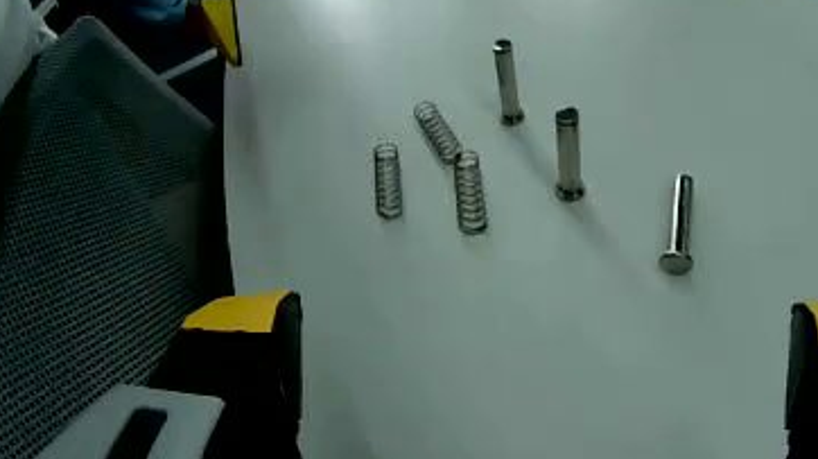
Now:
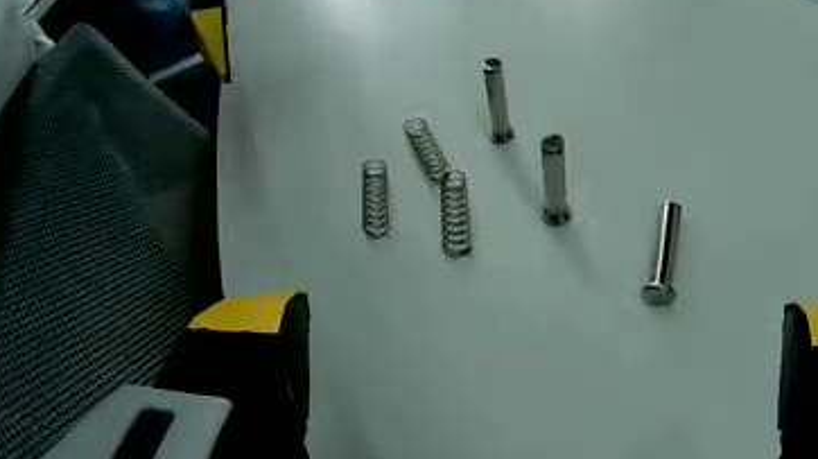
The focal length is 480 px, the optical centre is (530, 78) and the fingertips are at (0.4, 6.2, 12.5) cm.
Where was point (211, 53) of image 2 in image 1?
[221, 37]
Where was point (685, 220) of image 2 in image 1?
[698, 193]
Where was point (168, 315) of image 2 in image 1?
[171, 307]
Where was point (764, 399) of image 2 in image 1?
[774, 391]
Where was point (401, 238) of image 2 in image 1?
[413, 219]
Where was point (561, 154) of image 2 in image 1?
[575, 127]
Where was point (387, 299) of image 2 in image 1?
[400, 280]
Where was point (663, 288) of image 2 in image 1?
[680, 256]
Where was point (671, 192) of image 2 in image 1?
[682, 167]
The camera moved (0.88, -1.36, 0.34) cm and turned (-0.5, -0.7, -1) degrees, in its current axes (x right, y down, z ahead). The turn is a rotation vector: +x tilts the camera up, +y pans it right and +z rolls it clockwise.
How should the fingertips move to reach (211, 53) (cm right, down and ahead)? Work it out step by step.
In image 1: (221, 37)
Lens distortion: too large to triangulate
Depth by eye ~ 23.2 cm
Right of the camera ~ -18.4 cm
Down from the camera ~ -1.5 cm
Offset = (right, down, depth) - fingertips = (-18.4, -1.5, 23.2) - (0.4, 6.2, 12.5) = (-18.8, -7.7, 10.7) cm
Is that point where the fingertips would close? no
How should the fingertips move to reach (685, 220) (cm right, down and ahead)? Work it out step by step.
In image 1: (698, 193)
Lens distortion: small
With the camera's turn undone = (698, 193) rotated by (0.5, 0.7, 1) degrees = (702, 192)
Parallax in y = 192 - 220 = -28 px
Pixels from centre = 192 - 78 = 114 px
Depth = (focal length * move down - pixels from centre * move ahead) / parallax = (480 * (-1.36) - 114 * 0.34) / (-28) = (-652.8 - 38.76) / (-28) = -691.56 / (-28) = 24.7 cm
Right of the camera ~ 8.5 cm
Down from the camera ~ 7.8 cm
Offset = (right, down, depth) - fingertips = (8.5, 7.8, 24.7) - (0.4, 6.2, 12.5) = (8.1, 1.6, 12.2) cm
Is that point where the fingertips would close? no
